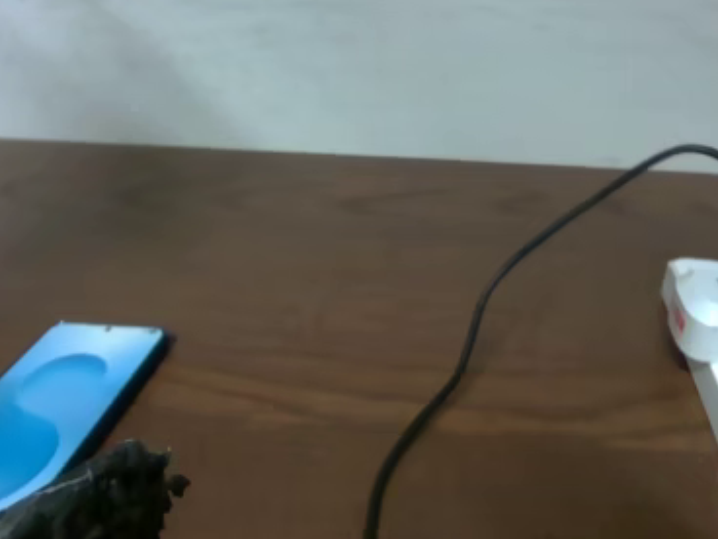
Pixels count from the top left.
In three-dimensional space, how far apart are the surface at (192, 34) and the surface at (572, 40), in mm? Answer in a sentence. distance from the surface at (192, 34) to the surface at (572, 40) is roughly 346 millimeters
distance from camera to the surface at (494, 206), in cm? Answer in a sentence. From where the picture was taken, the surface at (494, 206) is about 53.1 centimeters away.
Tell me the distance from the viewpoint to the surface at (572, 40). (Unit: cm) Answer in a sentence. Seen from the camera, the surface at (572, 40) lies at a depth of 52.8 centimeters.
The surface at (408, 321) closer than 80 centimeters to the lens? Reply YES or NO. YES
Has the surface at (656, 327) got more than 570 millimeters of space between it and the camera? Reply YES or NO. NO
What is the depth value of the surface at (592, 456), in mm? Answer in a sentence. The z-distance from the camera to the surface at (592, 456) is 302 millimeters.
